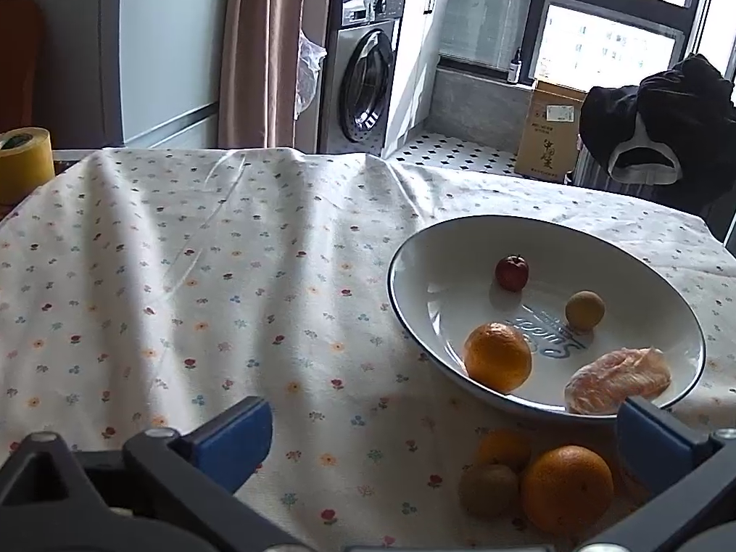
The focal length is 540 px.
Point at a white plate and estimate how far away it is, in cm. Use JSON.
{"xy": [443, 291], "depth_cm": 36.4}
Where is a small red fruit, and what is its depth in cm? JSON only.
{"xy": [511, 271], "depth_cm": 38.6}
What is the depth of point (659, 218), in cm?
58.4
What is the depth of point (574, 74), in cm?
276.5
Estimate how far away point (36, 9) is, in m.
0.73
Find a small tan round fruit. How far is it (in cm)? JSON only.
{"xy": [487, 491], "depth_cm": 23.1}
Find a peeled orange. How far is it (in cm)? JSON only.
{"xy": [495, 353], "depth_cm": 28.3}
